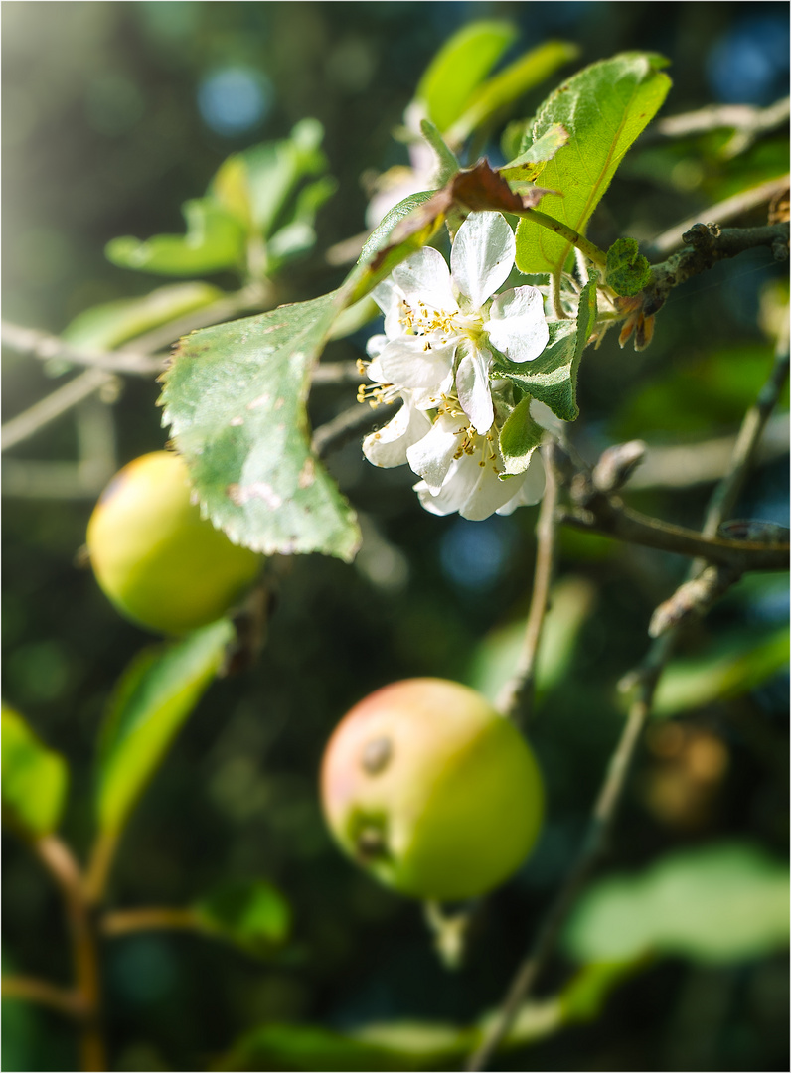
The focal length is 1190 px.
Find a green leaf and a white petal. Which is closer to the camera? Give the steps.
Green leaf: pixel (259, 431), depth ≈ 19.0 cm
White petal: pixel (482, 255), depth ≈ 21.3 cm
Depths: 19.0 < 21.3
Answer: green leaf
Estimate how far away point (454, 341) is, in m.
0.218
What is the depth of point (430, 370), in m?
0.218
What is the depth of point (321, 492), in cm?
18.4
